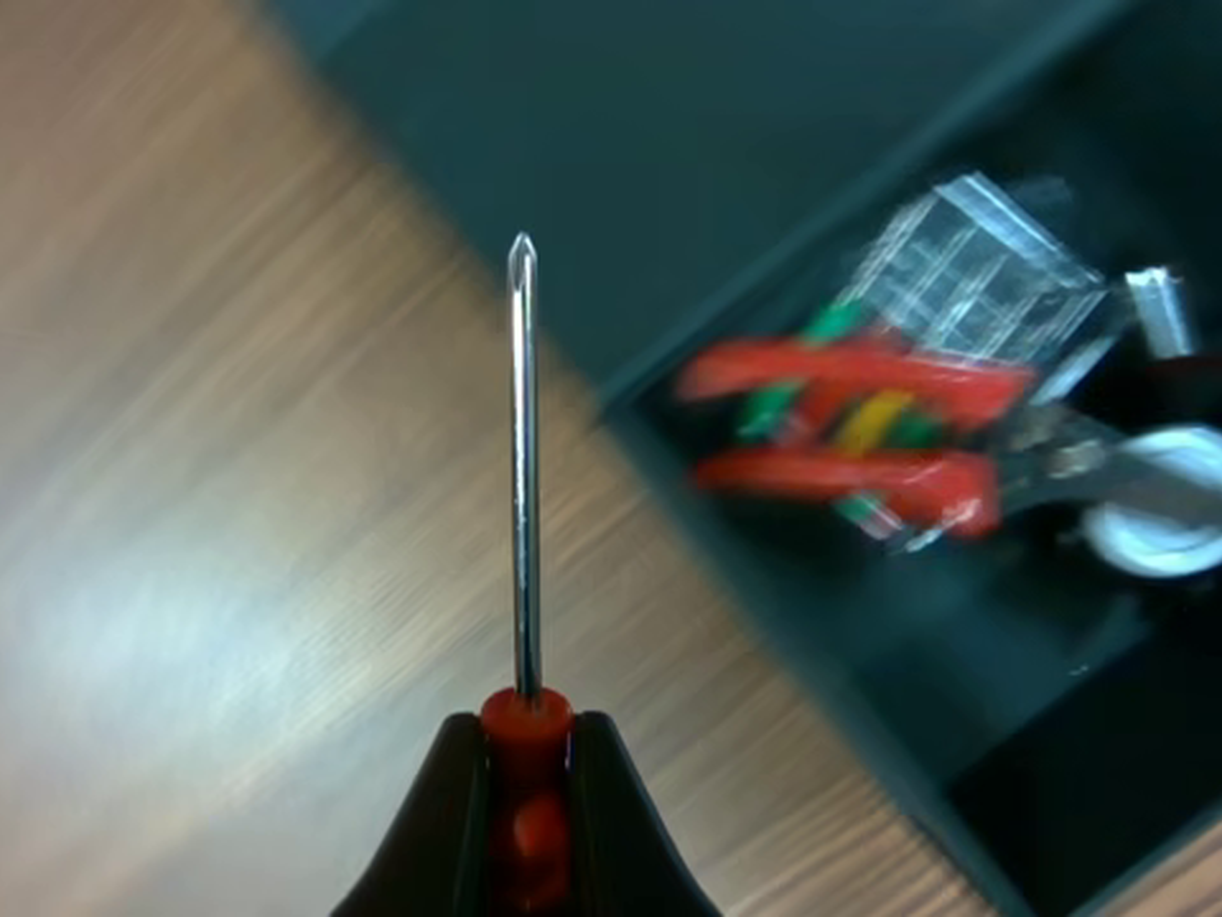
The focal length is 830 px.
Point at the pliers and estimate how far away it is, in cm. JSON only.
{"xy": [1034, 457], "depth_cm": 24.1}
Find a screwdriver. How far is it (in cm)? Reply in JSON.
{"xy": [525, 714], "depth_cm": 8.7}
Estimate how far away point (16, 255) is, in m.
0.30
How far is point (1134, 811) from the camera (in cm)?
22.0
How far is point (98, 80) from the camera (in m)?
0.30
